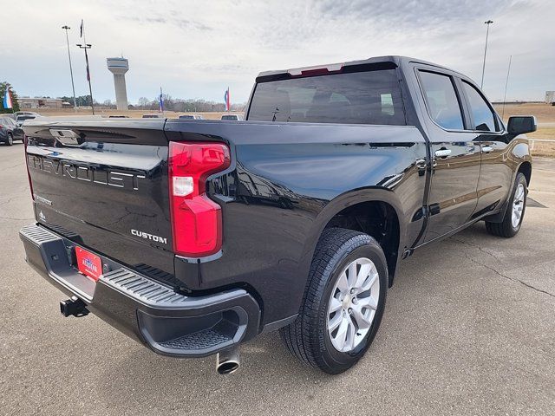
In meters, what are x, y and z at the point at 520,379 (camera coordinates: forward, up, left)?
(2.34, -1.01, -1.43)

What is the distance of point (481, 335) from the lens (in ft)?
9.22

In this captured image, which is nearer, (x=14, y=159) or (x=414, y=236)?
(x=414, y=236)

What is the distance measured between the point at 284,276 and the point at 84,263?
3.95 ft

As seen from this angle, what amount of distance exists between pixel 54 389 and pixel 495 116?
4.63 m

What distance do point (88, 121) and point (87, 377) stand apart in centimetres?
149

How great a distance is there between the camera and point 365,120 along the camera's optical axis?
3090mm

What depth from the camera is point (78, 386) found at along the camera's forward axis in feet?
7.43

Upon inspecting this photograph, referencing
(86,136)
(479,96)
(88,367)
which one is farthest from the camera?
(479,96)

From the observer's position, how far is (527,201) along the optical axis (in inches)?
293

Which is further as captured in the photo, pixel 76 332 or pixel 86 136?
pixel 76 332

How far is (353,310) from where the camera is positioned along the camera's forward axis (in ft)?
7.87

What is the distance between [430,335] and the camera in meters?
2.81

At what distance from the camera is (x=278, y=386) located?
229 cm

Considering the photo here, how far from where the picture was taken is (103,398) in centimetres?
218

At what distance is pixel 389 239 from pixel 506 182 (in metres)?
2.38

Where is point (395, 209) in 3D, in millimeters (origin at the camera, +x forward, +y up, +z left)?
(2648, -9, -784)

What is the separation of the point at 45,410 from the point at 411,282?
300 centimetres

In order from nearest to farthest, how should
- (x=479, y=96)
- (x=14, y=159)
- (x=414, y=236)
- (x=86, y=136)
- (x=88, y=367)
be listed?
(x=86, y=136) → (x=88, y=367) → (x=414, y=236) → (x=479, y=96) → (x=14, y=159)

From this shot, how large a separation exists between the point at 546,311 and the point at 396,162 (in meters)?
1.85

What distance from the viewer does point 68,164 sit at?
2180 millimetres

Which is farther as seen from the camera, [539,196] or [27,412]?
[539,196]

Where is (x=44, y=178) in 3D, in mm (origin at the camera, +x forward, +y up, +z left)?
(2496, 188, 1464)
